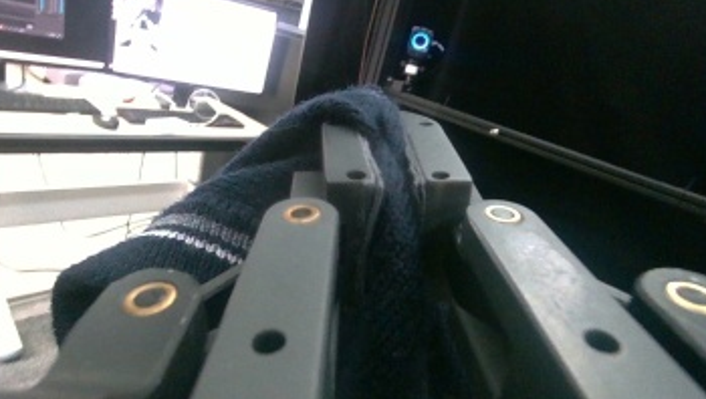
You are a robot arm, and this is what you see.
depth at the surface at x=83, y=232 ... 2.08 meters
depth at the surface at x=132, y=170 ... 1.91 meters
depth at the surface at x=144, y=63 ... 1.61 meters
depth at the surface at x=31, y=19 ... 1.35 meters
